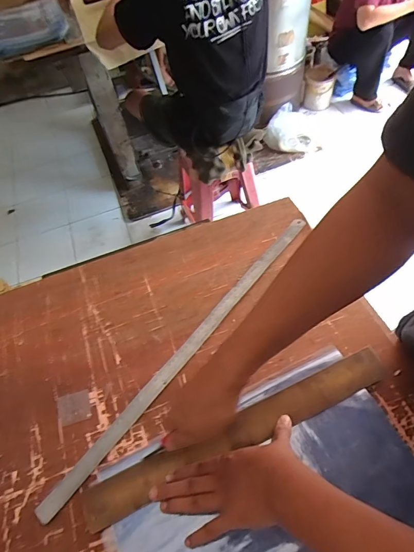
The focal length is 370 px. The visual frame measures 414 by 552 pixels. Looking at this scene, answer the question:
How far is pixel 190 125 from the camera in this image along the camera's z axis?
1.248m

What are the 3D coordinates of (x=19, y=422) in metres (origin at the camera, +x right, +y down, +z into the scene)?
(-0.278, 0.217, 0.545)

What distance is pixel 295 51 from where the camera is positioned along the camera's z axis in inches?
83.33

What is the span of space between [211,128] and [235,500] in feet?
3.724

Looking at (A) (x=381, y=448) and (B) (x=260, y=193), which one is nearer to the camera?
(A) (x=381, y=448)

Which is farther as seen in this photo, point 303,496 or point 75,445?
point 75,445

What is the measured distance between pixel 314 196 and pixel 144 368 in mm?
1930

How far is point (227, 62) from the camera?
1.122 m

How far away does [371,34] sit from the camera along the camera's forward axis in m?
2.113

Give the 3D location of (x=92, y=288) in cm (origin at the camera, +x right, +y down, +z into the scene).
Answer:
(-20.5, 2.2, 66.1)

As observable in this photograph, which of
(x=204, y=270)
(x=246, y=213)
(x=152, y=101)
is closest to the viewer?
(x=204, y=270)

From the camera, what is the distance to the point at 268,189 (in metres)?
2.150

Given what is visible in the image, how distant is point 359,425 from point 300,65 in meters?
2.324

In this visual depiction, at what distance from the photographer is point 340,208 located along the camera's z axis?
0.380 m

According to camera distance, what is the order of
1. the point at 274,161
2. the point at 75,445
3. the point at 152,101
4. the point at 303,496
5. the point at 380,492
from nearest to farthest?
the point at 303,496 → the point at 380,492 → the point at 75,445 → the point at 152,101 → the point at 274,161

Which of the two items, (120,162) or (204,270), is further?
(120,162)

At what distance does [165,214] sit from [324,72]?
1478mm

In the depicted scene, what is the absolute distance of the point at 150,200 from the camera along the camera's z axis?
2.114 metres

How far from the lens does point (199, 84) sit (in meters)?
1.154

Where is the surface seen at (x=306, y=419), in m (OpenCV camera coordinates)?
(0.134, 0.194, 0.498)

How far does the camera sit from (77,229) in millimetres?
2089

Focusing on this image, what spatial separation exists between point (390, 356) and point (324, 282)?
258 millimetres

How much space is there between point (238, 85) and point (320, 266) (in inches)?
39.21
